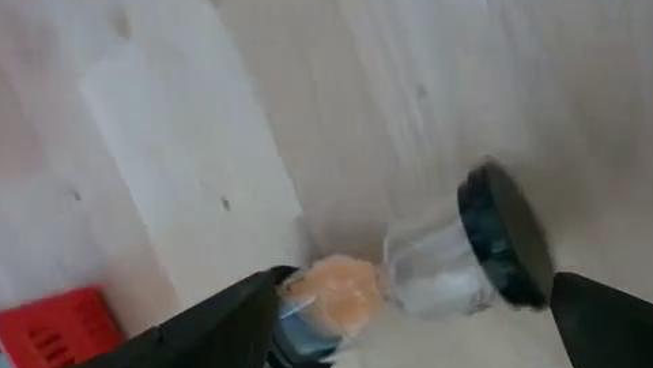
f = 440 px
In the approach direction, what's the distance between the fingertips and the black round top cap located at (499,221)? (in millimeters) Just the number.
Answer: 8
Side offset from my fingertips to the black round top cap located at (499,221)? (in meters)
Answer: right: 0.022
